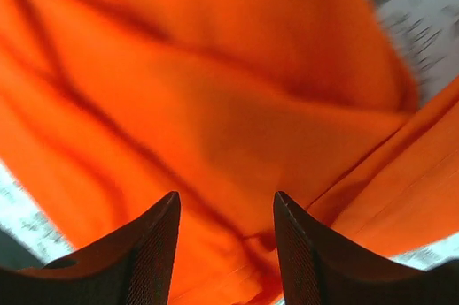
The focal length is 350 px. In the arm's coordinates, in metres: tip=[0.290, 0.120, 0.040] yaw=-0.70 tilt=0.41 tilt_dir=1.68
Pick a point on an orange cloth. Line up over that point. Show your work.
Orange cloth: pixel (221, 70)
Where the gripper would land: (238, 172)
Gap right in the picture ≈ -0.006 m
Gap up in the picture ≈ 0.052 m
Picture right, in the arm's axes = (cos(yaw), sin(yaw)) = (cos(-0.70), sin(-0.70)) = (0.765, -0.644)
Picture up, in the arm's axes = (-sin(yaw), cos(yaw)) = (0.644, 0.765)
Move = gap right × picture right + gap up × picture up = -0.006 × (0.765, -0.644) + 0.052 × (0.644, 0.765) = (0.029, 0.044) m
Goal = tip + move = (0.290, 0.120) + (0.029, 0.044) = (0.319, 0.164) m
Distance to move = √(0.029² + 0.044²) = 0.053 m
Lined up already (within 0.02 m)? 0.053 ≥ 0.02, so no
